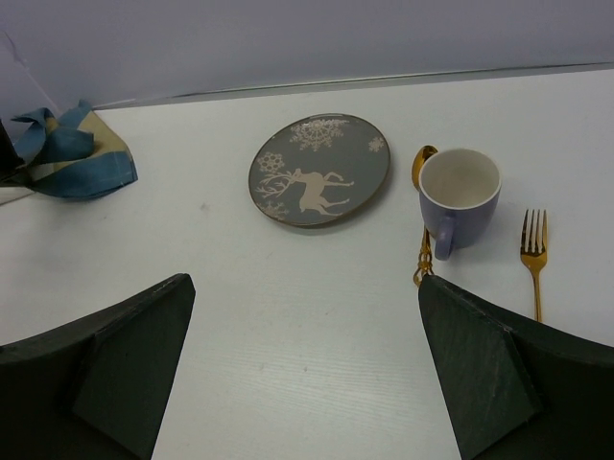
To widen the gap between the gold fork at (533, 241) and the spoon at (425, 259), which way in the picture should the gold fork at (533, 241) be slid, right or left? right
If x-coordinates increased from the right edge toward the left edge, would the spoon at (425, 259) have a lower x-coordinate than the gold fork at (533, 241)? no
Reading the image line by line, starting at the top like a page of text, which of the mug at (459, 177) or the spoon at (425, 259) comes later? the spoon
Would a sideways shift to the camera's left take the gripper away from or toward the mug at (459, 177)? away from
